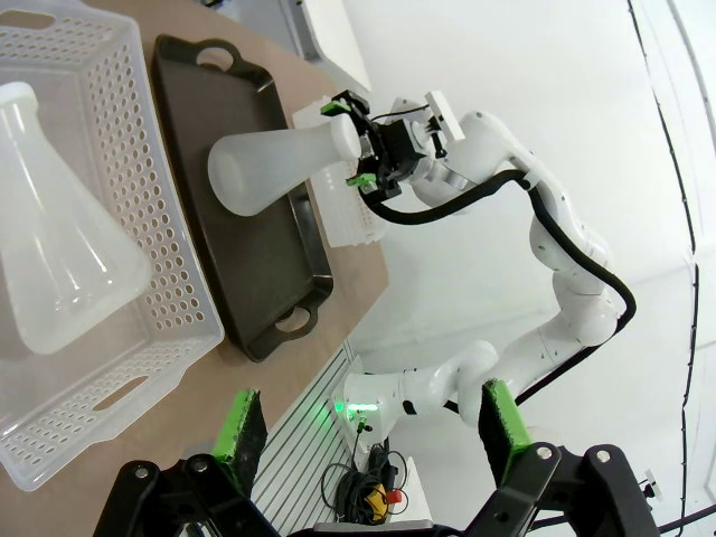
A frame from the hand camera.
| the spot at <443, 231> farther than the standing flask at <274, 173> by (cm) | 128.2 |
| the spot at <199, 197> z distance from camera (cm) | 42.9 |
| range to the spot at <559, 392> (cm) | 166.5 |
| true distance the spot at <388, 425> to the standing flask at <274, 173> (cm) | 81.5 |
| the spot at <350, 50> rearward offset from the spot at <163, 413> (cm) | 101.7 |
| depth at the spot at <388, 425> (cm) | 103.9 |
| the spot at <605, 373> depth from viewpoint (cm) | 156.4 |
